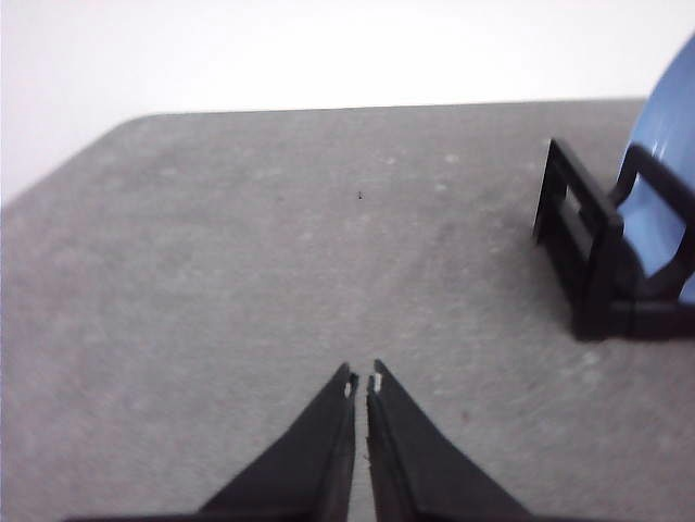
[request] When you look at this picture and think about how far things are from the camera, which would you say is nearer, the point at (332, 414) or the point at (189, 350)? Format: JSON
[reply] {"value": "point at (332, 414)"}
[request] Find out if the point at (345, 390) is farther than 20 centimeters from the camera
Format: JSON
[reply] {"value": false}
[request] From the camera, how far is the point at (437, 177), in cm? Format: JSON
[reply] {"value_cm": 49.5}
